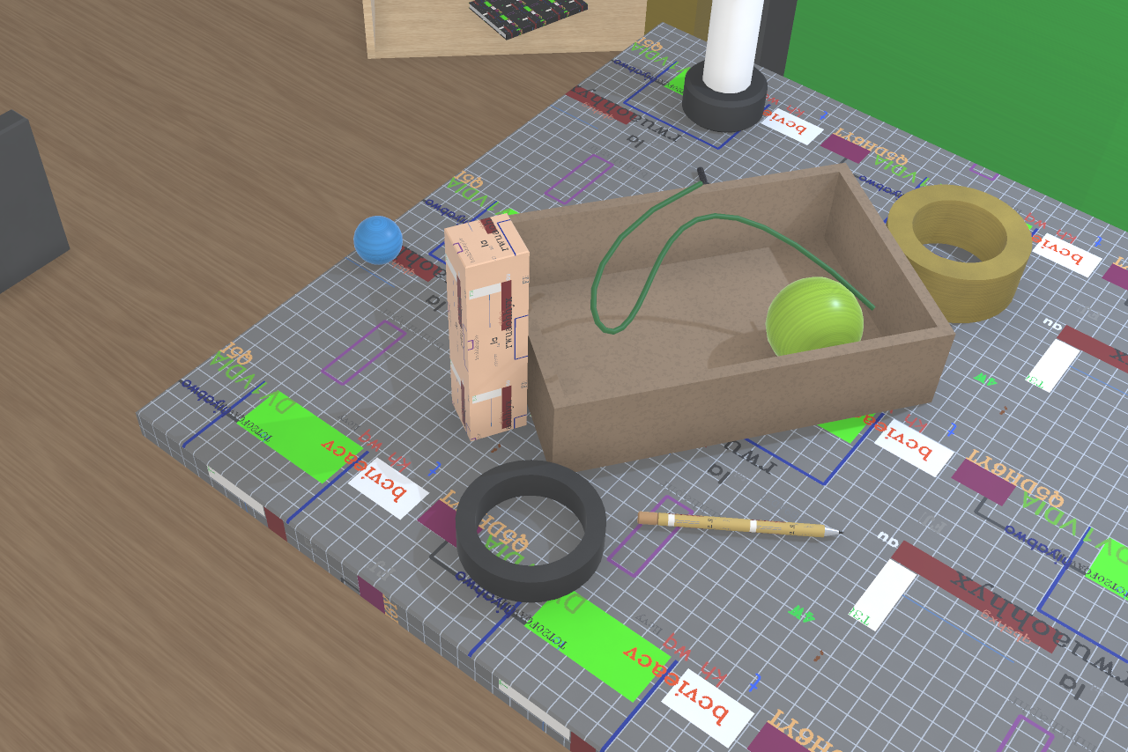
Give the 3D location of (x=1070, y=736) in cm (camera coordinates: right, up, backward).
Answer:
(31.7, -22.6, -84.5)

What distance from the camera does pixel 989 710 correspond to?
2.808 ft

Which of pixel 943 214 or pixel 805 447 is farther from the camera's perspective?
pixel 943 214

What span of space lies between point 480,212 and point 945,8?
0.676 metres

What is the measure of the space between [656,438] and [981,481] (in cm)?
23.8

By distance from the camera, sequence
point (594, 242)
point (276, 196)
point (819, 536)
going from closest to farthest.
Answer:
point (819, 536) → point (594, 242) → point (276, 196)

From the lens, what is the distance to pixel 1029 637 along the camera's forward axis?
893 mm

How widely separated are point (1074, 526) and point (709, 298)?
0.327 metres

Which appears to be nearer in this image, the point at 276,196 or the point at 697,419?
the point at 697,419

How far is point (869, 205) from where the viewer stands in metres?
1.068

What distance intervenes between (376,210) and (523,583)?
5.551ft

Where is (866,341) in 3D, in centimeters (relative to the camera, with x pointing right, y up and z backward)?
(21.7, 2.5, -96.7)

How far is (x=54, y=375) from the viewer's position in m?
2.190

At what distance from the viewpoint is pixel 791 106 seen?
1.276 m

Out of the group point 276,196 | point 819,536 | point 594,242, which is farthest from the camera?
point 276,196

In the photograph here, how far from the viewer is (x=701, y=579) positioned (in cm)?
91.5

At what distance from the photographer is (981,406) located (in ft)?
3.376

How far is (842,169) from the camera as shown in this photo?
3.599ft

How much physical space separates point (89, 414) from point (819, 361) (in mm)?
1506

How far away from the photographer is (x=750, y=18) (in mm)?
1174

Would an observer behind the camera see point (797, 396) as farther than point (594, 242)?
No

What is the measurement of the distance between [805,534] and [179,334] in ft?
5.125

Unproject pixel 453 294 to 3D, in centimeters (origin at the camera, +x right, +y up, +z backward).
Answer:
(-7.5, 5.5, -91.2)
